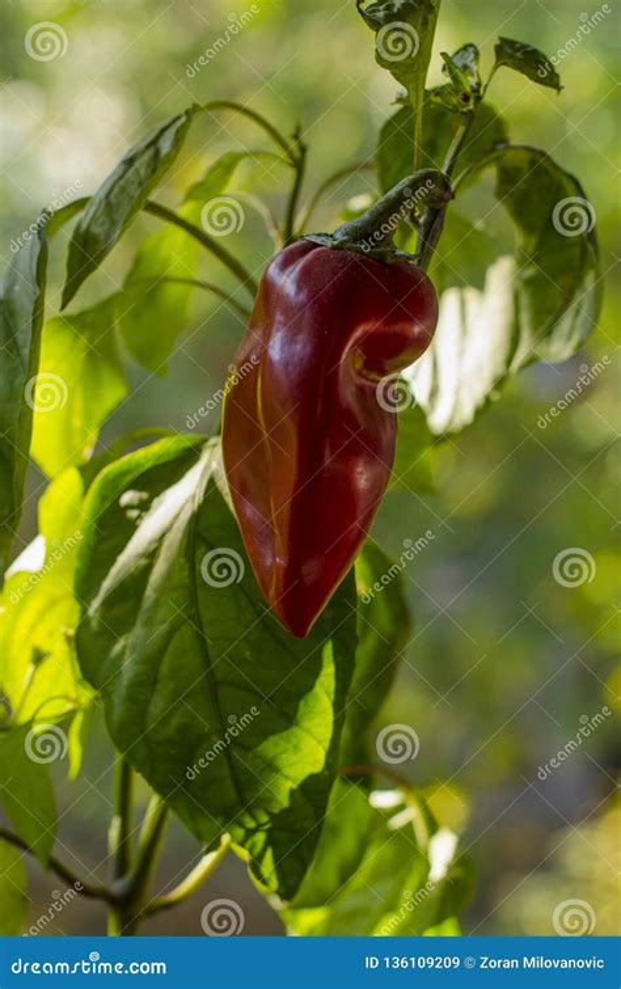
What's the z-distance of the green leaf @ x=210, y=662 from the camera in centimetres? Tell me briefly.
The camera is 53 cm from the green leaf @ x=210, y=662.

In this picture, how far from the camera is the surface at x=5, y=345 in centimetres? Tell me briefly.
50 cm.

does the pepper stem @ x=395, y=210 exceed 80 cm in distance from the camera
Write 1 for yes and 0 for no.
0

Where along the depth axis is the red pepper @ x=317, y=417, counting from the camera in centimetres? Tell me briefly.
Roughly 47 cm.

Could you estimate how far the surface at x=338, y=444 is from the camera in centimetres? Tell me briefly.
Estimated at 48 cm.

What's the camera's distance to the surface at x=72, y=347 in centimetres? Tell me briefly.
64 cm, roughly.

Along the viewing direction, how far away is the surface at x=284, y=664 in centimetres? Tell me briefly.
About 52 cm from the camera.

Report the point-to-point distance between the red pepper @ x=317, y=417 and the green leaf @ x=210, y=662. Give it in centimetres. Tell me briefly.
The distance is about 9 cm.

